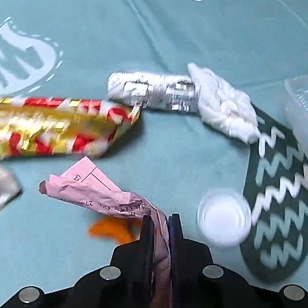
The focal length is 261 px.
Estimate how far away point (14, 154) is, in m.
0.183
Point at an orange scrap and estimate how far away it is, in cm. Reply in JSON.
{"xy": [113, 229], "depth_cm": 16.2}
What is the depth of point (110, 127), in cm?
18.9
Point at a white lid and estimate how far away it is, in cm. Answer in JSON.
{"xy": [223, 217], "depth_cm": 18.5}
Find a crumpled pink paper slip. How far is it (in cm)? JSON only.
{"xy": [101, 193], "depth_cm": 13.0}
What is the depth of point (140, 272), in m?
0.076
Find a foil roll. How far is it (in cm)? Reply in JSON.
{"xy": [152, 91], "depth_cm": 20.2}
